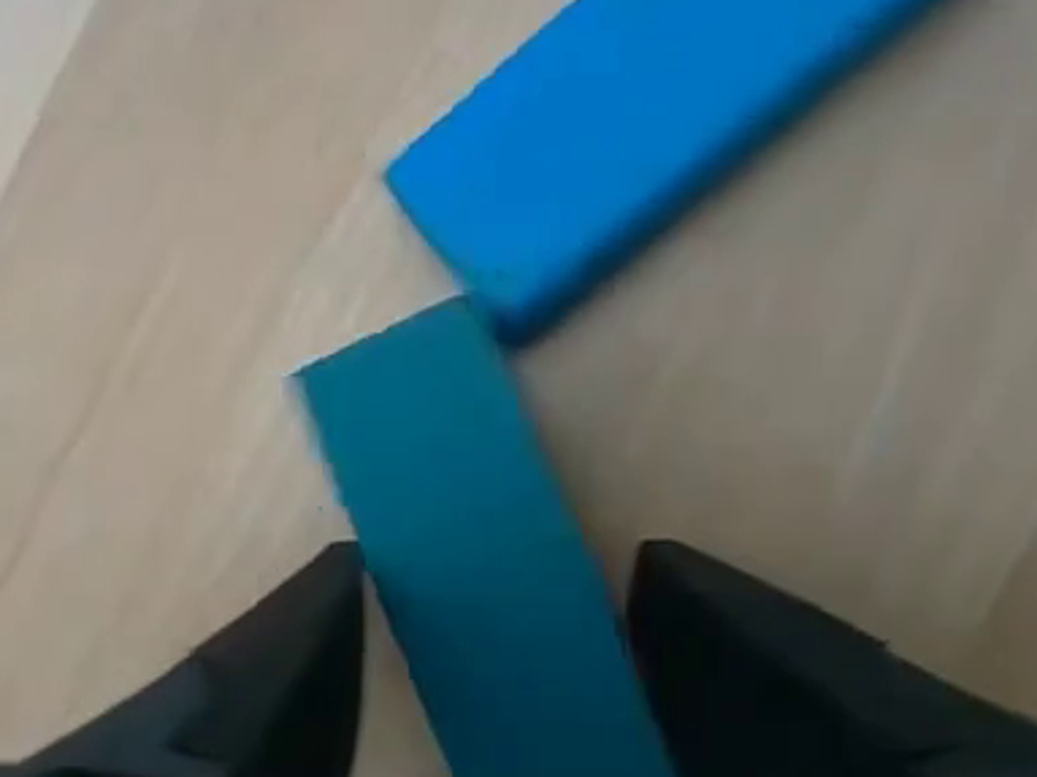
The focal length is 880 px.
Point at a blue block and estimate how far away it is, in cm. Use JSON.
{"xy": [483, 569], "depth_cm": 9.4}
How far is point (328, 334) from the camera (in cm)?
10.9
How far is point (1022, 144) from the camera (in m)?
0.094
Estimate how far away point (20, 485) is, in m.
0.116
